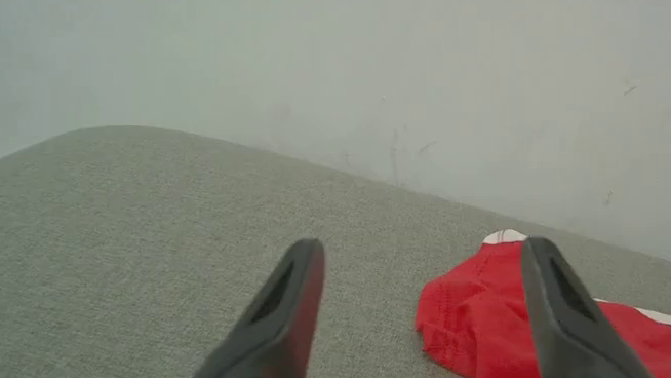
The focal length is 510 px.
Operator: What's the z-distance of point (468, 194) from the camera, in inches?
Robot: 24.0 inches.
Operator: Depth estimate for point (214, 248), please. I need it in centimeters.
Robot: It's about 34.5 centimeters away.
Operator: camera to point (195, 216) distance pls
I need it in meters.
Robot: Somewhere near 0.379 meters.
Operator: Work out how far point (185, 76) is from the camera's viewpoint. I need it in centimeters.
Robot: Its depth is about 66.1 centimeters.
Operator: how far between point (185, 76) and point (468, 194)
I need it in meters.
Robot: About 0.374 meters apart.
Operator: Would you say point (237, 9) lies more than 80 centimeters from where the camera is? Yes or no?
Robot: No
